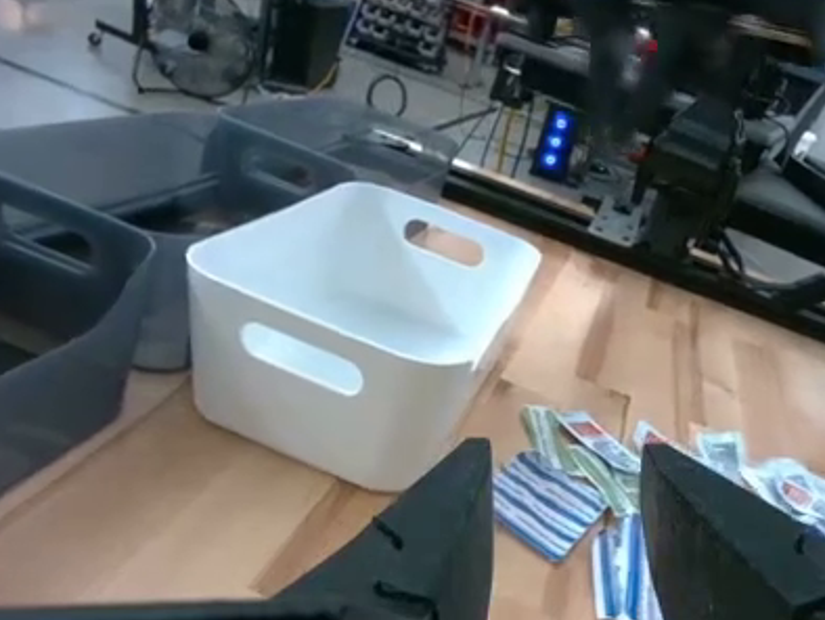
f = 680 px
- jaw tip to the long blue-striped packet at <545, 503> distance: 26 cm
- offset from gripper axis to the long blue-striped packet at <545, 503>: 1 cm right / 14 cm down
